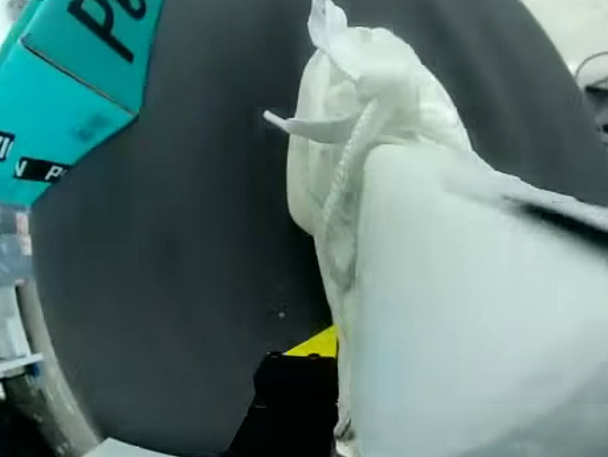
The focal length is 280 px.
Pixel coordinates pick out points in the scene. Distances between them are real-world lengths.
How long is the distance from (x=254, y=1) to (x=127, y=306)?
1.019 ft

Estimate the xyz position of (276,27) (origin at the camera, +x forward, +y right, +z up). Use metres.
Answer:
(0.201, -0.033, 0.176)

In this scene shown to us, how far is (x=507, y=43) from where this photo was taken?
16.1cm

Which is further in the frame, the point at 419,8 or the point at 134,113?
the point at 134,113

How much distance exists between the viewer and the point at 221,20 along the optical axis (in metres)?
0.213

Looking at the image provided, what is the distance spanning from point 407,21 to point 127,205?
292 mm

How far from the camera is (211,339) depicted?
19.5 centimetres

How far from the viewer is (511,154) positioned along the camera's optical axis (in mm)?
159

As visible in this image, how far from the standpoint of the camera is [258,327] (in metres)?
0.188

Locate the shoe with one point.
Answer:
(498, 331)

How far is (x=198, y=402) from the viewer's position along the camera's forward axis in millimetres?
197

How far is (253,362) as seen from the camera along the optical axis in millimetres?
188

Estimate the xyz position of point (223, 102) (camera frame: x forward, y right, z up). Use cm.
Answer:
(20.3, -6.8, 9.9)

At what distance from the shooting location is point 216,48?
8.28 inches

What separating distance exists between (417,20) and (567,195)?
197 millimetres

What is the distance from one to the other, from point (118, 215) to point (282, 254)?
0.166m

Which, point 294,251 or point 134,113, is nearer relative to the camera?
point 294,251

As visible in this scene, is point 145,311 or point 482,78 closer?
point 482,78
